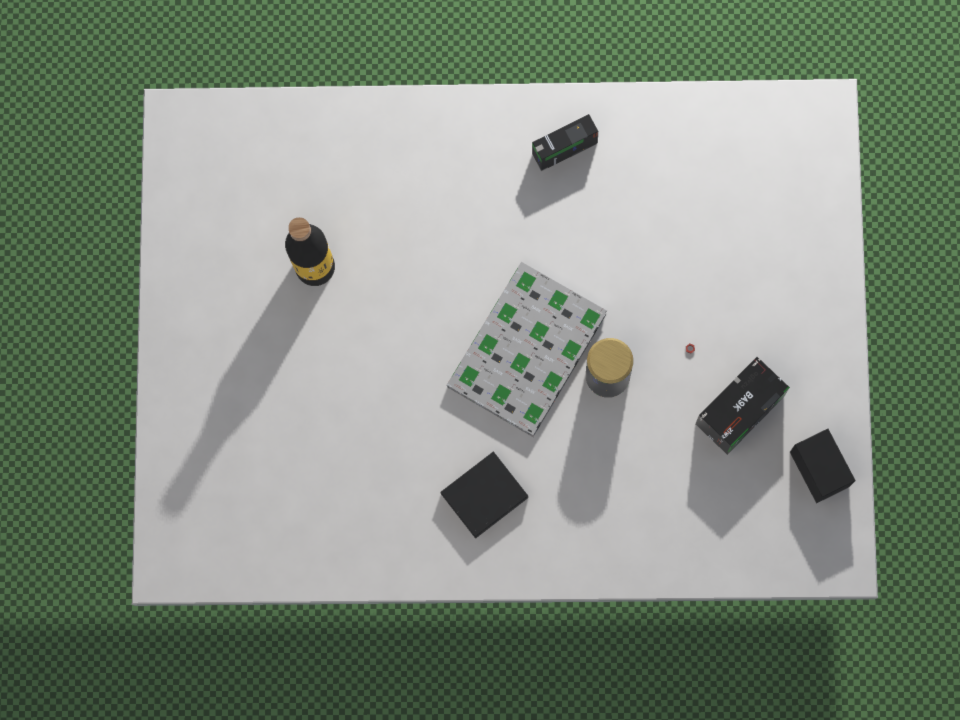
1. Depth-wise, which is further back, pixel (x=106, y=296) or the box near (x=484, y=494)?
pixel (x=106, y=296)
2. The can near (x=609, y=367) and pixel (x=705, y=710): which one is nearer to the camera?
can near (x=609, y=367)
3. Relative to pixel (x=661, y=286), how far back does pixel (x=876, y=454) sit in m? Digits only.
0.78
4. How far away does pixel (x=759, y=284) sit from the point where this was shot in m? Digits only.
3.34
